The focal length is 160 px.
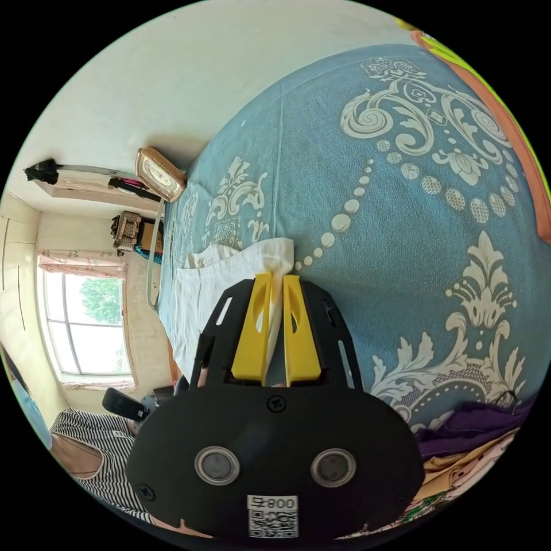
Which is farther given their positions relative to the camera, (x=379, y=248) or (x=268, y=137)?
(x=268, y=137)

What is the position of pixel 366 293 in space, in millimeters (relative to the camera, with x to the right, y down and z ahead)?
(98, 13, 163)

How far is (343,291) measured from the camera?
18.3cm

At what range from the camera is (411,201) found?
12.7cm

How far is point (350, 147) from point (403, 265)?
183 millimetres

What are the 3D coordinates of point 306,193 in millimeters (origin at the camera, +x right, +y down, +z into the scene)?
(45, -139, 230)

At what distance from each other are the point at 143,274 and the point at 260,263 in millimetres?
4204

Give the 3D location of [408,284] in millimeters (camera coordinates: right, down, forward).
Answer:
(131, 3, 132)

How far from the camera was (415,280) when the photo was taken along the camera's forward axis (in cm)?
12.6

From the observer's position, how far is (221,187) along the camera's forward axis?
450 mm

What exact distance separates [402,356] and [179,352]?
82.7 cm

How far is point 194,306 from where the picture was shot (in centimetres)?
52.2

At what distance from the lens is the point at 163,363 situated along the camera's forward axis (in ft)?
11.76

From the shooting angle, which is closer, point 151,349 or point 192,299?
point 192,299

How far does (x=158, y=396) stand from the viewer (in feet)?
9.91

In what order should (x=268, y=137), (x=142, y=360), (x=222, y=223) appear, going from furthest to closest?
1. (x=142, y=360)
2. (x=222, y=223)
3. (x=268, y=137)

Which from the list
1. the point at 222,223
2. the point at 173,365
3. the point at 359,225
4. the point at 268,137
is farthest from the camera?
the point at 173,365

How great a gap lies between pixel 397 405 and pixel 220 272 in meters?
0.41

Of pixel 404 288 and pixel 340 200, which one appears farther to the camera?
pixel 340 200

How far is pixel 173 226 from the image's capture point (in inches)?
39.66

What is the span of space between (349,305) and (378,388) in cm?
10.6

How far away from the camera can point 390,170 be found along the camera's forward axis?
13.9cm

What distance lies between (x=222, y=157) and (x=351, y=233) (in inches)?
23.29
